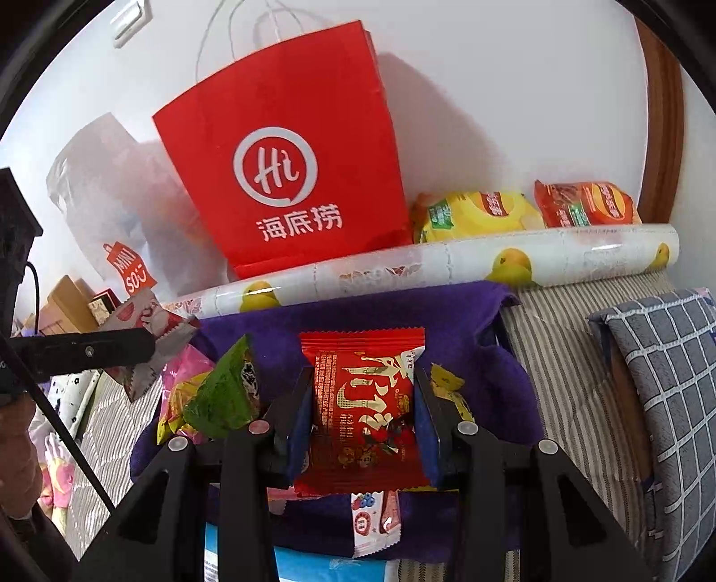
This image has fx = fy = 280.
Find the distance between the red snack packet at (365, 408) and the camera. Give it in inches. Around 4in.
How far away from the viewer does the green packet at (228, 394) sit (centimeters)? It's 16cm away.
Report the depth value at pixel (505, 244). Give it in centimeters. The camera is 23cm from pixel (505, 244).
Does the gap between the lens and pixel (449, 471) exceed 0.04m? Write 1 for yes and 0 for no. 1
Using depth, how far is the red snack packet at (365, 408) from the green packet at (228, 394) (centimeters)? Around 11cm.
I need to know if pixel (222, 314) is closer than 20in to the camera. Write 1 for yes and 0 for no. 1
